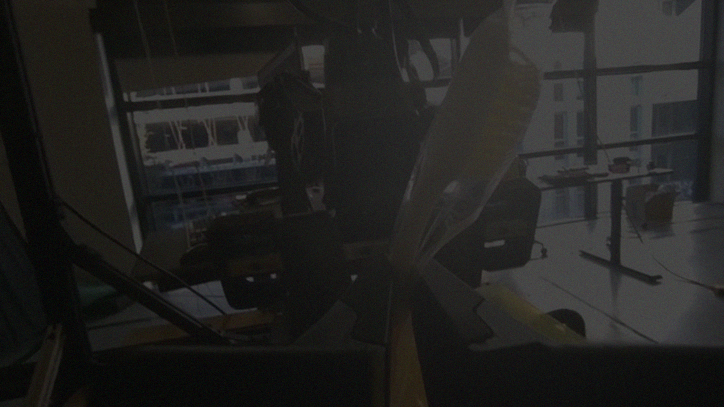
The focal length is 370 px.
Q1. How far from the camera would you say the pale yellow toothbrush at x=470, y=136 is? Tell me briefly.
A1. Roughly 0.08 m from the viewpoint.

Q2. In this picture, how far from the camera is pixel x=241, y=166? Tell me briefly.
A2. Around 3.41 m.

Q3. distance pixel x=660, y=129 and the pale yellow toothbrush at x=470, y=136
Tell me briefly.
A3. ~5.44 m

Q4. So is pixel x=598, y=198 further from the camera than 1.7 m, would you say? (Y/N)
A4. Y.

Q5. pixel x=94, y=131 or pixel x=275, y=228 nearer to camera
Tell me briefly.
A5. Looks like pixel x=275, y=228.

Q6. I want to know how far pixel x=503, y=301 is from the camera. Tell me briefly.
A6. 0.63 m, roughly.

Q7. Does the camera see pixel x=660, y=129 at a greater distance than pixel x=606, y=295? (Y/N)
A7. Y.

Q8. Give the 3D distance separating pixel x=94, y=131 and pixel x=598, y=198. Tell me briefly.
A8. 5.06 m or so.

